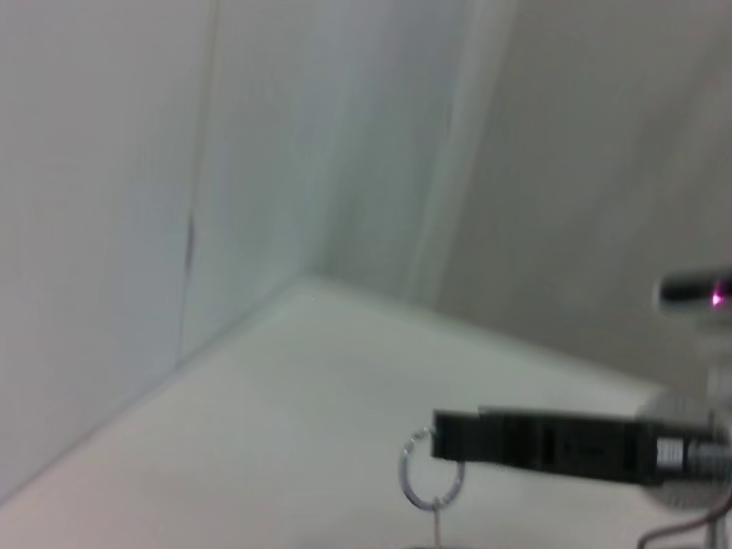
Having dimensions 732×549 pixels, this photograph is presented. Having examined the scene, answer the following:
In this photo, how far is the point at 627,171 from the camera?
1339 millimetres

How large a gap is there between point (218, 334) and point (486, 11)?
0.715 meters

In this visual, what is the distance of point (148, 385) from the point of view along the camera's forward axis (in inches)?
23.58

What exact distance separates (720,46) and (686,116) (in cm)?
11.6

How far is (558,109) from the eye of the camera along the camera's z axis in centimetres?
134.5

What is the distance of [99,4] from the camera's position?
406 millimetres

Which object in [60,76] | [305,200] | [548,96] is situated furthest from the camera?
[548,96]

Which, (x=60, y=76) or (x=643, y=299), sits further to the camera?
(x=643, y=299)

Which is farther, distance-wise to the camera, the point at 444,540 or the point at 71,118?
the point at 444,540

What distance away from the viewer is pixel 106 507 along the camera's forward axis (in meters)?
0.497

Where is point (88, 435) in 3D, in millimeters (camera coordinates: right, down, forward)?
(-198, 115, 544)

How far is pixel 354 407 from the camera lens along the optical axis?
644 mm

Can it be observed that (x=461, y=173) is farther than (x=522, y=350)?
Yes

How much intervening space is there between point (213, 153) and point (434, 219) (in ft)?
2.542

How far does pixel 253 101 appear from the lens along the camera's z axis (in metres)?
0.594

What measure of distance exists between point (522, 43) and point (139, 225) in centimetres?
98.8

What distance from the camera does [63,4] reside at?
383mm

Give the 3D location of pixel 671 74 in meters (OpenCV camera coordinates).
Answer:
(0.494, -0.325, 1.260)

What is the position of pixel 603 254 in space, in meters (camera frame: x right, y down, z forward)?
(0.434, -0.036, 1.407)

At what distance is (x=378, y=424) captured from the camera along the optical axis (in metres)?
0.629

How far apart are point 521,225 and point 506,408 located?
2.652 feet

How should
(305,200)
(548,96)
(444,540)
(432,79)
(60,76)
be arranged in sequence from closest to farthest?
(60,76), (444,540), (305,200), (432,79), (548,96)

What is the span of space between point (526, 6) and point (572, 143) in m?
0.245
